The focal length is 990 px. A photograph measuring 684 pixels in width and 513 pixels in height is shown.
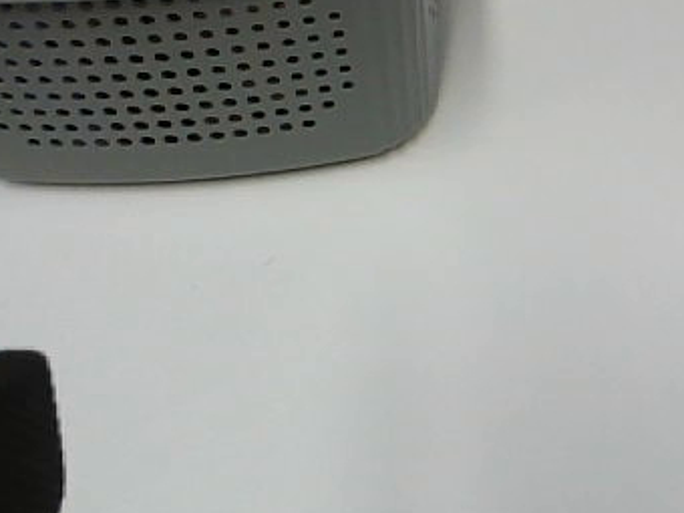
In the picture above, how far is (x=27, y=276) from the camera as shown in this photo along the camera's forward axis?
0.45 metres

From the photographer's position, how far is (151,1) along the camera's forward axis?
36.7 cm

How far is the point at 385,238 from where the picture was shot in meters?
0.43

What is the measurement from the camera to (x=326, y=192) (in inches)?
17.77

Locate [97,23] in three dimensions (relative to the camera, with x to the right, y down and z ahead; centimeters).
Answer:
(-9.1, -8.7, 37.8)

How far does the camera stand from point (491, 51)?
1.598ft

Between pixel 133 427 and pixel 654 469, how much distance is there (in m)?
0.20

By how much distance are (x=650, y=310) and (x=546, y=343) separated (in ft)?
0.15

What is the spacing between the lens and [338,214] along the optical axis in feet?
1.46

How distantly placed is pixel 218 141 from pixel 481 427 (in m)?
0.17

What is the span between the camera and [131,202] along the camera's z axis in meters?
0.47

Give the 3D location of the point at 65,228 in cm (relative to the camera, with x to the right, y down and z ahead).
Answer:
(-12.2, -1.4, 46.4)

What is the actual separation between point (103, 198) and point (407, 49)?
0.16 metres

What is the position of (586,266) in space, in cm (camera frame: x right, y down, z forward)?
(10.2, 0.5, 40.8)

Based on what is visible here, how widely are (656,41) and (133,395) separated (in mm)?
292

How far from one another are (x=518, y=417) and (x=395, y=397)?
4.8 centimetres

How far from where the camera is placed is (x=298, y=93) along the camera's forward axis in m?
0.41

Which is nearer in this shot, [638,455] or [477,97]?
[638,455]

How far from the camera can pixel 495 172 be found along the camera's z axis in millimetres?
443
